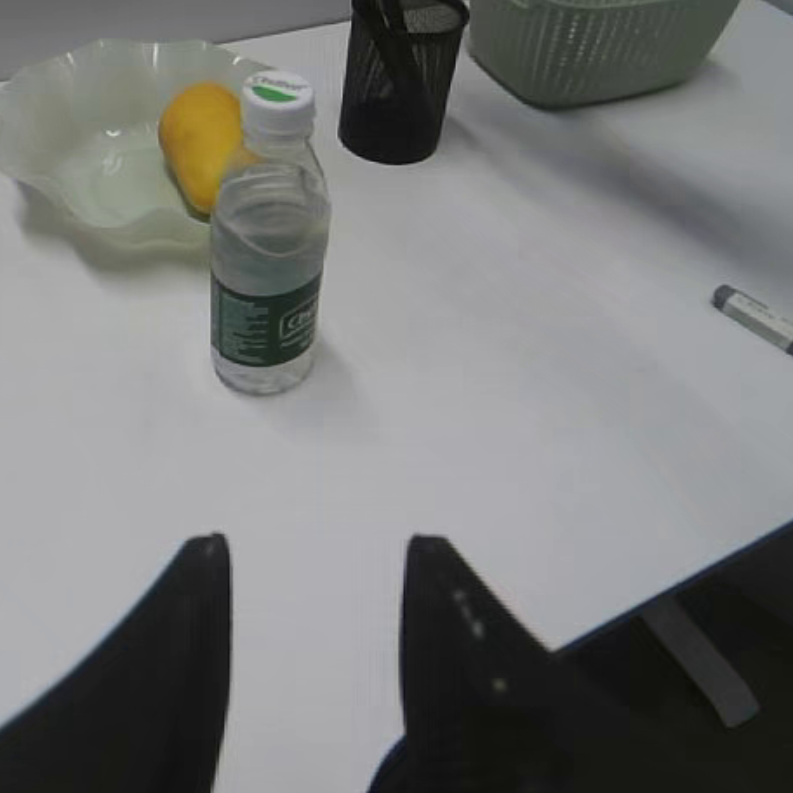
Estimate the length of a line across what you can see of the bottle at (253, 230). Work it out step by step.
True size ≈ 5.3 cm
Opposite edges: (213, 227), (326, 238)
Size in the image = √((326 - 213)² + (238 - 227)²) = 114 px
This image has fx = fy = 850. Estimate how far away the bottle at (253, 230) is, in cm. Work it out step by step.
Distance from the camera = focal length × true size / size in the image = 850 × 5.3 / 114 = 39.5 cm
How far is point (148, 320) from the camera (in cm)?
50.0
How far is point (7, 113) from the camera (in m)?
0.55
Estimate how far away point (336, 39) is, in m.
0.76
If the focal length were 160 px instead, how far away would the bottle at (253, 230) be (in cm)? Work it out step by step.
Distance from the camera = focal length × true size / size in the image = 160 × 5.3 / 114 = 7.4 cm
